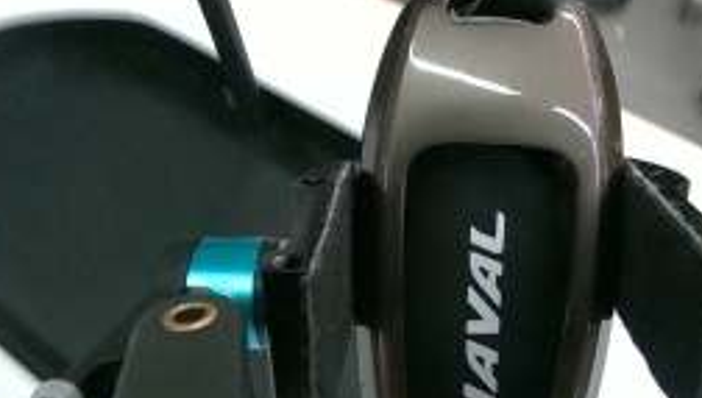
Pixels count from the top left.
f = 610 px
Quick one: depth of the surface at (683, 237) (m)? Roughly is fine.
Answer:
0.07 meters
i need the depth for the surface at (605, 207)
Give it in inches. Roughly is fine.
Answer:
4 inches
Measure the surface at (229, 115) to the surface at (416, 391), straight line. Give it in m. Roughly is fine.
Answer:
0.24 meters
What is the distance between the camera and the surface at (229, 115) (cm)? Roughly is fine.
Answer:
32 centimeters
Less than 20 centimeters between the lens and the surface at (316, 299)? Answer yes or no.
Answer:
yes
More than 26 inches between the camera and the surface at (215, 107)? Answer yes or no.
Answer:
no
